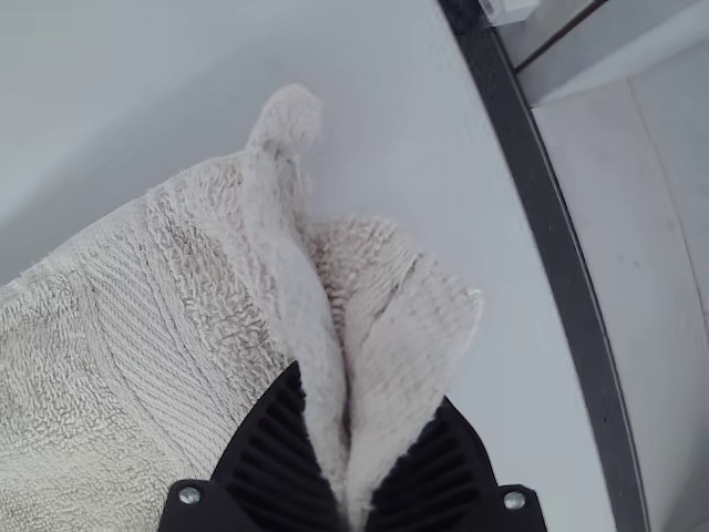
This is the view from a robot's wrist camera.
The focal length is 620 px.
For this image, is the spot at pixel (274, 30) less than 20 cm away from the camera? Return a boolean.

True

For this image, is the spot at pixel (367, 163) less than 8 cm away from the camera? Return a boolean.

False

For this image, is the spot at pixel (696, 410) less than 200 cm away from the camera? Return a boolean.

True

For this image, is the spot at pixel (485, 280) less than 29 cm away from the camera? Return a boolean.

True

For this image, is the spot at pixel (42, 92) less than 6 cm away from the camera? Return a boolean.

False

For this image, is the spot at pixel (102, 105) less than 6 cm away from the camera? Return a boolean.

False

